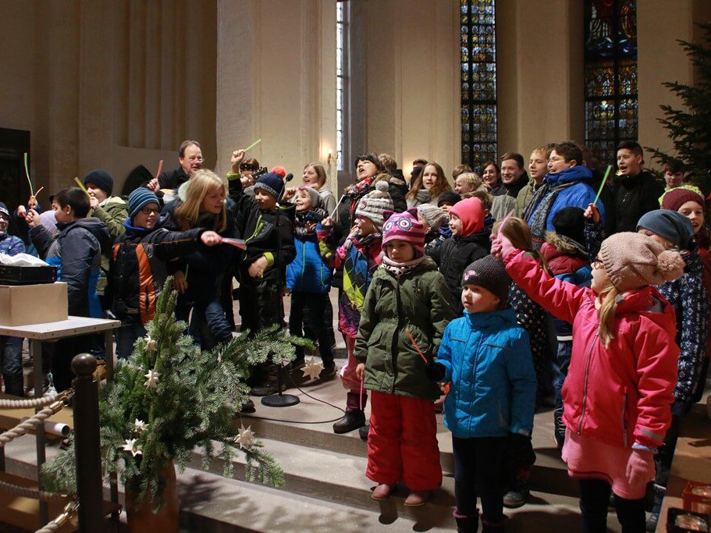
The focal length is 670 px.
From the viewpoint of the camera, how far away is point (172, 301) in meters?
3.49

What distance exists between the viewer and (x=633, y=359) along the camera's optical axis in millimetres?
2764

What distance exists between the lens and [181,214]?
4.56 meters

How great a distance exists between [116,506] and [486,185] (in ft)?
17.6

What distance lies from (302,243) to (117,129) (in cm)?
1043

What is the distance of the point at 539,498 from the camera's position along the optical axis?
3597 mm

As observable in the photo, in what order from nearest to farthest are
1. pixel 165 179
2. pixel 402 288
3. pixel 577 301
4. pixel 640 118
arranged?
pixel 577 301, pixel 402 288, pixel 165 179, pixel 640 118

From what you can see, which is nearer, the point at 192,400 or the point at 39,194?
the point at 192,400

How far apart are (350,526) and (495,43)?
1569 cm

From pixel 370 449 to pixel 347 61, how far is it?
14.8m

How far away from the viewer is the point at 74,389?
2474 mm

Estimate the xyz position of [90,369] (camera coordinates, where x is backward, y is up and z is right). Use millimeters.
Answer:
(-2495, -381, -980)

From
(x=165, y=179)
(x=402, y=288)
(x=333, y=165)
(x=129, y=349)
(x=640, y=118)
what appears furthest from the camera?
(x=640, y=118)

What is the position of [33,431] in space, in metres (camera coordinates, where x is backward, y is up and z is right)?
(-3.50, -0.86, -1.67)

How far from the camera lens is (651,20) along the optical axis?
14.5 meters

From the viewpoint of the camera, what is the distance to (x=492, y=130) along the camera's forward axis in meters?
17.1

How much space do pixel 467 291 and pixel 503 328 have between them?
24 centimetres

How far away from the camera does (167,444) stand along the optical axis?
3.32 metres

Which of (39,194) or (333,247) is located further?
(39,194)

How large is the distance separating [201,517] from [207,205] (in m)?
1.99

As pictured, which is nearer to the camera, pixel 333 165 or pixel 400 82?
pixel 333 165

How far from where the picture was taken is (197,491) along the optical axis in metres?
4.14

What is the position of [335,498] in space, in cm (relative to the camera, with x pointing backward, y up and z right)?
(-389, -134, -12)
